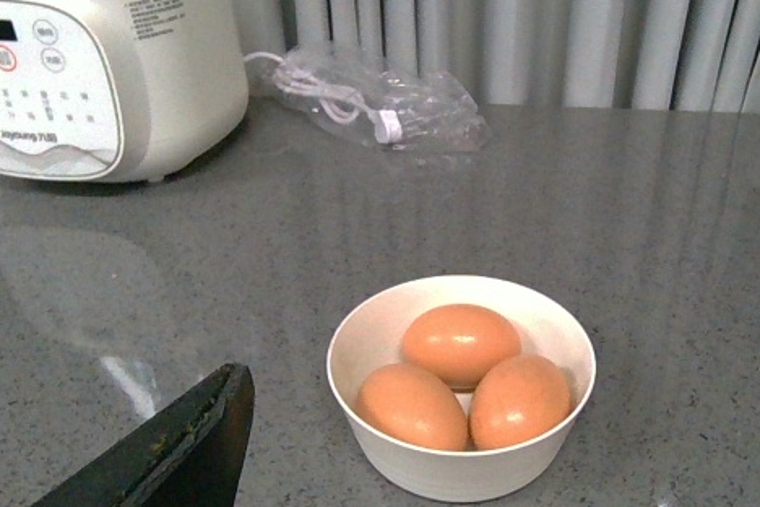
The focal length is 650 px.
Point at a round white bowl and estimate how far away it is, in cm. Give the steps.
Pixel: (366, 340)
Opposite edges: (356, 438), (578, 323)
Apparent span = sqrt((578 - 356)^2 + (438 - 323)^2) = 250 px
True span ≈ 11.4 cm
Depth = focal length * true span / apparent span = 650 * 11.4 / 250 = 29.6 cm
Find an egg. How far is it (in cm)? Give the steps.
Pixel: (522, 398)
Opposite edges: (470, 415), (567, 383)
Apparent span = sqrt((567 - 470)^2 + (415 - 383)^2) = 102 px
True span ≈ 4.4 cm
Depth = focal length * true span / apparent span = 650 * 4.4 / 102 = 28.0 cm
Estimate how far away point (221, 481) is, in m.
0.089
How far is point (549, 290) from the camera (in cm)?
41.8
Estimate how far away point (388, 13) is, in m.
0.694
